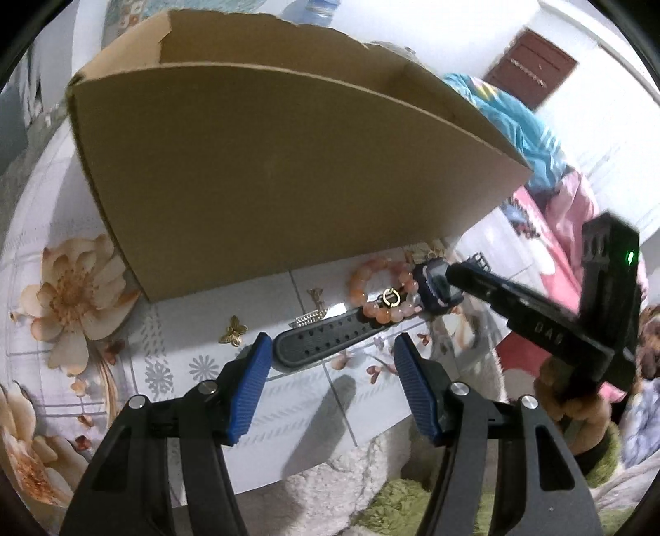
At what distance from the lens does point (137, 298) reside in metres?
0.105

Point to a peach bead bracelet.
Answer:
(386,293)

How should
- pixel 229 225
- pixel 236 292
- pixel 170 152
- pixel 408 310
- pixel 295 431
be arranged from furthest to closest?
pixel 408 310 → pixel 236 292 → pixel 295 431 → pixel 229 225 → pixel 170 152

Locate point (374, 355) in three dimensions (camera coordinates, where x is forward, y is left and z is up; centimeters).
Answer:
(14.7, -2.7, -4.7)

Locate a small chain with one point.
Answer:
[314,316]

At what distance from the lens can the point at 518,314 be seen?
119mm

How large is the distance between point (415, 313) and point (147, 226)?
16.9cm

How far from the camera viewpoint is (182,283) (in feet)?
0.346

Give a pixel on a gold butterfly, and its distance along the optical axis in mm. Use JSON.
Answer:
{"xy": [234, 331], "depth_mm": 122}

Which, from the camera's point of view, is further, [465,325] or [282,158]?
[465,325]

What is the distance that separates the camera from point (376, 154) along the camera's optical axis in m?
0.079

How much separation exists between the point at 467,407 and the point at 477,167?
0.117 m

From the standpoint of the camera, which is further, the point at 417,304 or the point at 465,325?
the point at 465,325

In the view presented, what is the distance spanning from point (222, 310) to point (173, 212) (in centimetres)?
7.0

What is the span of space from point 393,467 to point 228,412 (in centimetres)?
13.4

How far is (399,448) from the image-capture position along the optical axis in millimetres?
141

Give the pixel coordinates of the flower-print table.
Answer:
(83,297)

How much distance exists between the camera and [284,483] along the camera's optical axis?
111mm

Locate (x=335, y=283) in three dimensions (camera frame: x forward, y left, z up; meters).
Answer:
(0.160, -0.003, -0.004)

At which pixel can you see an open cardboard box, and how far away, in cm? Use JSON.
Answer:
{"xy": [264, 173], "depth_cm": 6.8}

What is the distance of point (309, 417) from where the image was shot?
0.116 m

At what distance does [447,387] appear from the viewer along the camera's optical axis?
0.247 feet
